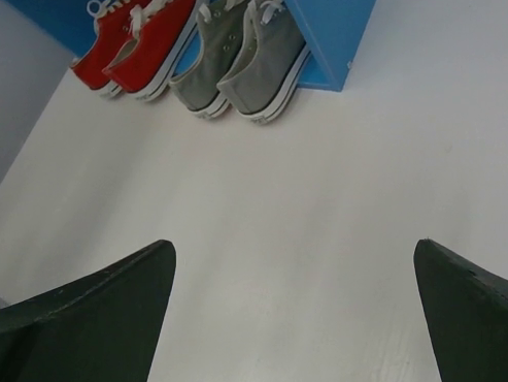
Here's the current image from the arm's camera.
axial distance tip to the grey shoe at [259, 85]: 32 centimetres
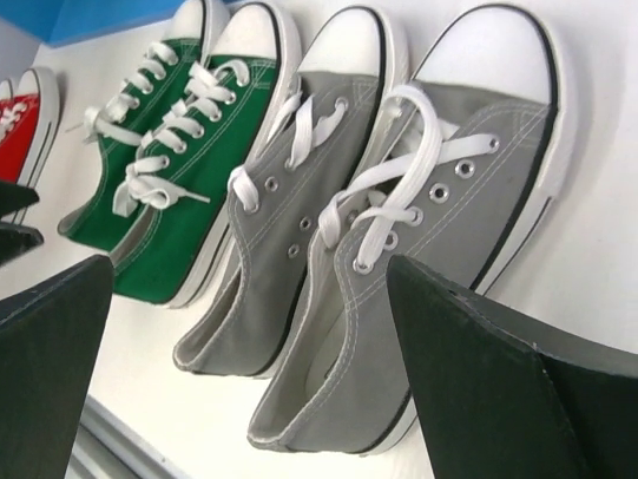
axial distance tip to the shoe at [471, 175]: 6 centimetres
